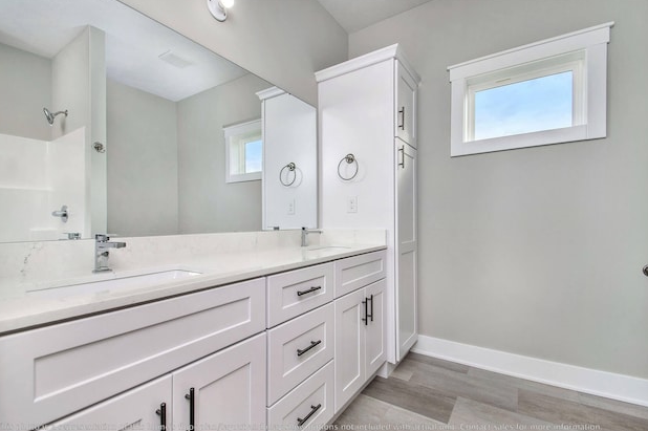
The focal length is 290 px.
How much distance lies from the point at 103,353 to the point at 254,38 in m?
1.79

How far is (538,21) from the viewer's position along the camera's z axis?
1.95 metres

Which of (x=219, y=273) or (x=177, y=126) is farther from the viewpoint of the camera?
(x=177, y=126)

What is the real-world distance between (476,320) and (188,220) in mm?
2026

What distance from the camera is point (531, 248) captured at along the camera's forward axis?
6.39 feet

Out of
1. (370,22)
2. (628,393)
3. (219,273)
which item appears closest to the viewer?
(219,273)

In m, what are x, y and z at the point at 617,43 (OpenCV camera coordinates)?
(1.71, -1.00, 1.71)

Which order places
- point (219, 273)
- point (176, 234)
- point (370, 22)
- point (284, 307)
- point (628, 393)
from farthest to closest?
point (370, 22), point (628, 393), point (176, 234), point (284, 307), point (219, 273)

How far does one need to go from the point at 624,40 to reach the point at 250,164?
2.30 meters

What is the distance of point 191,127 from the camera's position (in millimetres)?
1454

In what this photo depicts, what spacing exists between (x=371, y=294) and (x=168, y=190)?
1.23 m

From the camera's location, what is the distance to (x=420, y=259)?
91.4 inches

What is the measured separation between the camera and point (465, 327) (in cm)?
215

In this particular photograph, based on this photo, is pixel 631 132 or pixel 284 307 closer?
pixel 284 307

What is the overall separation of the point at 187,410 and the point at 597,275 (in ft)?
7.39

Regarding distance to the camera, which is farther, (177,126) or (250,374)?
(177,126)

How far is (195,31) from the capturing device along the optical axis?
1.46 m

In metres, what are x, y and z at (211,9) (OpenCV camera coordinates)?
(-0.57, -1.05, 1.51)

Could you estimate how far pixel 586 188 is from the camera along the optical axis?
1.80 metres

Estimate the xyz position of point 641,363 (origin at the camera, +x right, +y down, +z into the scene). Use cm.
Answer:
(181, 84, 166)

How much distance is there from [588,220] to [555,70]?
99 centimetres

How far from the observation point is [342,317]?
1.48 meters

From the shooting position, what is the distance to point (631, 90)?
1.68 meters
